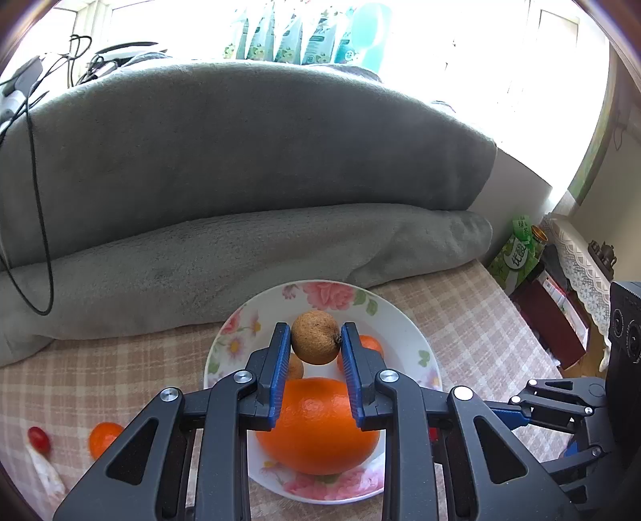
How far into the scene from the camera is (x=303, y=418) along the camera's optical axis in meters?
0.109

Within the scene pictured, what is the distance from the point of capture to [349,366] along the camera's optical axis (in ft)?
0.291

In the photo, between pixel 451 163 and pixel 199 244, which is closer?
pixel 199 244

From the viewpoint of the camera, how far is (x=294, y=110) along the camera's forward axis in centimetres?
15.5

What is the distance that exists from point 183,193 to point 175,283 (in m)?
0.070

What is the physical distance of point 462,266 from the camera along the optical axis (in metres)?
0.339

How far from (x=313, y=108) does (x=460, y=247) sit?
0.268 m

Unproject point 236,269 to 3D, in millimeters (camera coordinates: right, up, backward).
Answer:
(-65, -2, -194)

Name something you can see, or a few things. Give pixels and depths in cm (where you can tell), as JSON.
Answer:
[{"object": "small brown fruit", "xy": [315, 337], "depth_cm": 11.3}, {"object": "small red fruit", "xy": [39, 437]}]

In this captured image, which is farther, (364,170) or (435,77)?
(435,77)

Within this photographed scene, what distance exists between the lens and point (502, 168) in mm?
328

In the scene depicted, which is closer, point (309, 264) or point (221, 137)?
point (221, 137)

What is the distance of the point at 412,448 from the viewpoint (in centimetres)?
4.7

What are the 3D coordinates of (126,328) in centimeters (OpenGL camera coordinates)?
(-16.2, -5.2, -16.0)

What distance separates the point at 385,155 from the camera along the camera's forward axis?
8.50 inches

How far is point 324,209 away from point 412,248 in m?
0.114

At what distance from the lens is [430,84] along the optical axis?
0.915 m

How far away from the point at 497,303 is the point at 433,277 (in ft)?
0.414
